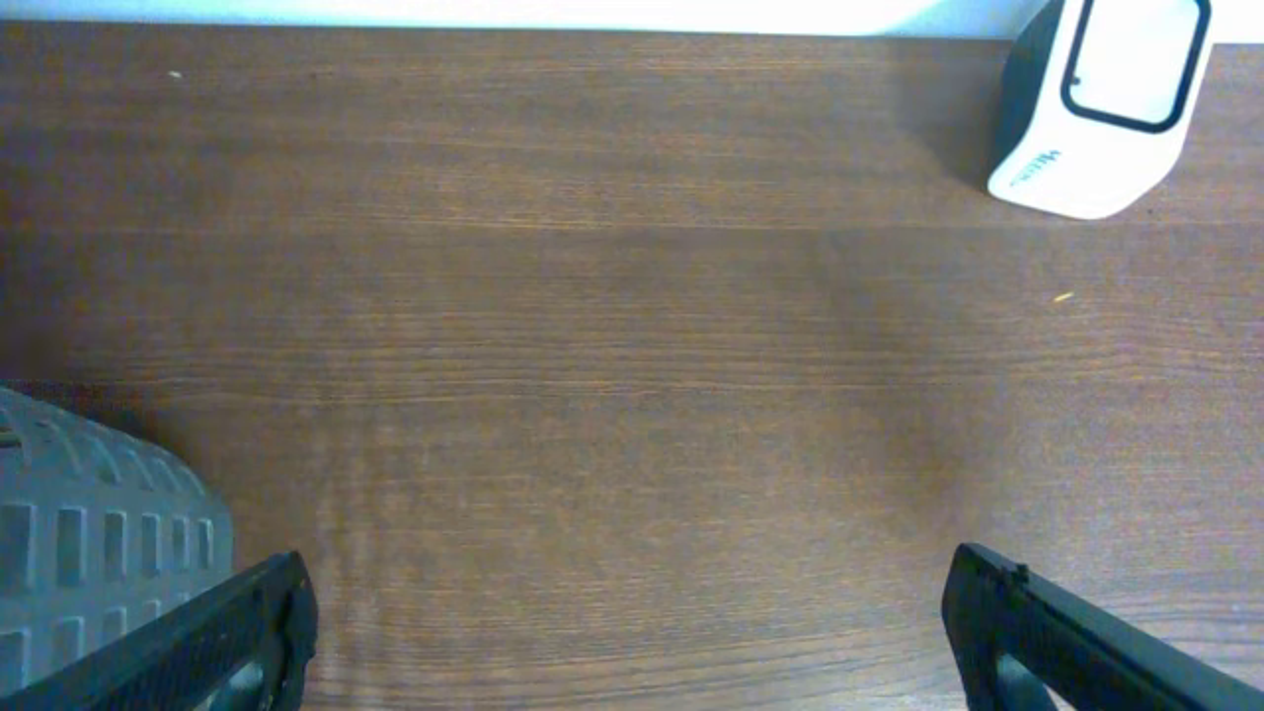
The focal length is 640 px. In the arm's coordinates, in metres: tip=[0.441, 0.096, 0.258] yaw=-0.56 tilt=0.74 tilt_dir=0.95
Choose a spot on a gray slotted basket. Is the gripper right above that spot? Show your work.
Gray slotted basket: at (79, 544)
Where the gripper would land: (602, 551)
Offset right in the picture ~ -0.175 m
Offset up in the picture ~ 0.002 m
Picture right, in the arm's axes = (cos(yaw), sin(yaw)) = (cos(-0.56), sin(-0.56)) = (0.847, -0.531)
Picture up, in the arm's axes = (-sin(yaw), cos(yaw)) = (0.531, 0.847)
Move = offset right * picture right + offset up * picture up = -0.175 * (0.847, -0.531) + 0.002 * (0.531, 0.847) = (-0.147, 0.095) m
Goal = tip + move = (0.441, 0.096) + (-0.147, 0.095) = (0.294, 0.191) m
Length of the move = sqrt((-0.147)**2 + 0.095**2) = 0.175 m
Lined up (within 0.02 m)? 0.175 >= 0.02, so no
